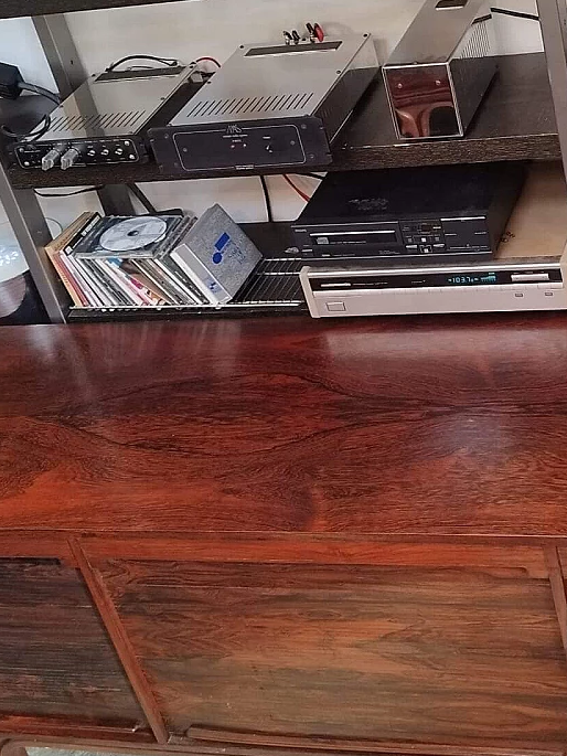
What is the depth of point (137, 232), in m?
2.053
